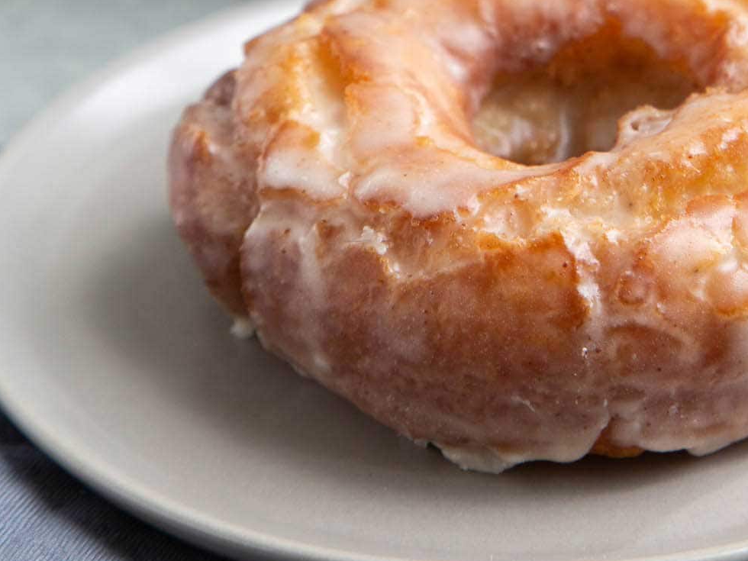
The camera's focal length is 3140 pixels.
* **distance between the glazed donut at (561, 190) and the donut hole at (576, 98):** 3.8 centimeters
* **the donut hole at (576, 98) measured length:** 2.6 centimeters
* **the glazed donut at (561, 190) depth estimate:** 33.7 centimeters
